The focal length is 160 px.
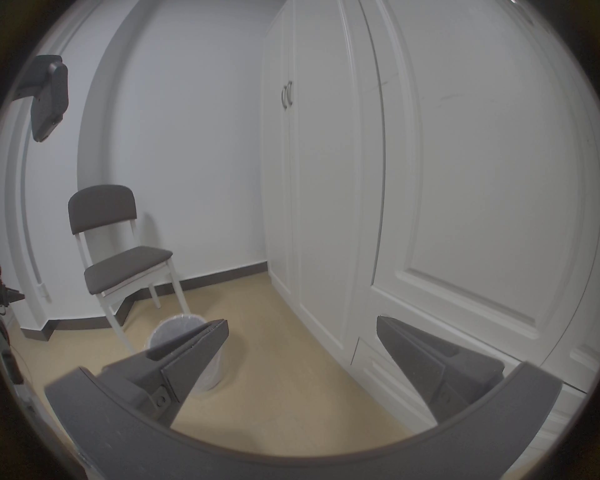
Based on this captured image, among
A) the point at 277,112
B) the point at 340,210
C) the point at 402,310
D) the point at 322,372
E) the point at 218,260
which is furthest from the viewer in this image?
the point at 218,260

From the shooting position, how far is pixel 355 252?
1.263 ft

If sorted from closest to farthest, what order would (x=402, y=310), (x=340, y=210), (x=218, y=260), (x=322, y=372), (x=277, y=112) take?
(x=402, y=310) → (x=340, y=210) → (x=322, y=372) → (x=277, y=112) → (x=218, y=260)

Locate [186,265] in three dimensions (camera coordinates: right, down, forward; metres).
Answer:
(-0.802, 0.173, 0.990)

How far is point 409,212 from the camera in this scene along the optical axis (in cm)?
24.9

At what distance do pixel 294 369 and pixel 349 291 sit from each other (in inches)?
16.66

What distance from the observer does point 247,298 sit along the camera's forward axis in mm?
987

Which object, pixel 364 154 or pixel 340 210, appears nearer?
pixel 364 154

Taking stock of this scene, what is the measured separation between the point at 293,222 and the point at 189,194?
76.9 cm

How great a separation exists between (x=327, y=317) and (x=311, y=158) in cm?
54.2

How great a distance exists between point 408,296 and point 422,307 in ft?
0.110

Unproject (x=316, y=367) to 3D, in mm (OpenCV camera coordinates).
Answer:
(68, 510, 549)

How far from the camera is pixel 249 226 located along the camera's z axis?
1.167 meters

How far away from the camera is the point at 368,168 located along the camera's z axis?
0.304 meters

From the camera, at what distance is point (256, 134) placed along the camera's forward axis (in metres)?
1.004

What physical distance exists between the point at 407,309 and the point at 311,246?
1.173 ft

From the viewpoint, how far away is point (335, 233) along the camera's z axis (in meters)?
0.440

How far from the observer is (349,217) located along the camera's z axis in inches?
15.10

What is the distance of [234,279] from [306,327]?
0.715 m

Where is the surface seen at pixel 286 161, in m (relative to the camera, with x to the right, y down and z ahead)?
(-0.052, -0.322, 0.611)

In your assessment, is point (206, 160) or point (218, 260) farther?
point (218, 260)

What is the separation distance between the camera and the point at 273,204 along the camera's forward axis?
812 millimetres

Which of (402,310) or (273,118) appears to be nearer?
(402,310)
